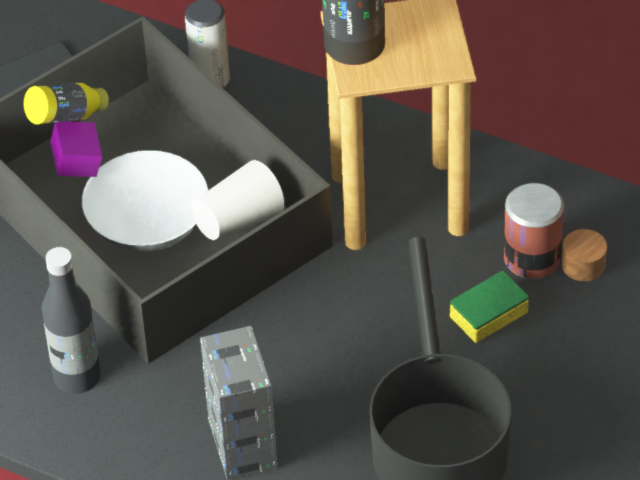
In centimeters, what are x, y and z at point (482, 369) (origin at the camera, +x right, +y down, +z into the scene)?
(19.7, 15.7, 343.6)

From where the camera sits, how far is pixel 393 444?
3.476m

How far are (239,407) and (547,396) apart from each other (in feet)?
1.362

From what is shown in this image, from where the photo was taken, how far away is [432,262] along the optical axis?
12.035ft

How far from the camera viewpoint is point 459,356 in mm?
3446

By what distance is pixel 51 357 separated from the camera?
3.513 m

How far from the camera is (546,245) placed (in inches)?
141.49

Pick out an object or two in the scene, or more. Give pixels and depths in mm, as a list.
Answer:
- sponge [489,306]: 3576 mm

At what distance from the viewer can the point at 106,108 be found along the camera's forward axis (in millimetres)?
3860

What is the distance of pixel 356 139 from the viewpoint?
11.570 feet

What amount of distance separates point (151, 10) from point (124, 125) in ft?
4.273

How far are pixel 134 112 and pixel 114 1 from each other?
1.310 m

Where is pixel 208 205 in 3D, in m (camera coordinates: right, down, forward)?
(-0.142, -0.044, 3.603)

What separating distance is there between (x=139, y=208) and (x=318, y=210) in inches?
10.39

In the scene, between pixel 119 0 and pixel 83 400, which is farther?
pixel 119 0

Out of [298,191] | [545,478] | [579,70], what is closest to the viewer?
[545,478]

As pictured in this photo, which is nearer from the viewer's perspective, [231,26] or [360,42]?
[360,42]

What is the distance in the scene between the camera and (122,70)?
3.841m
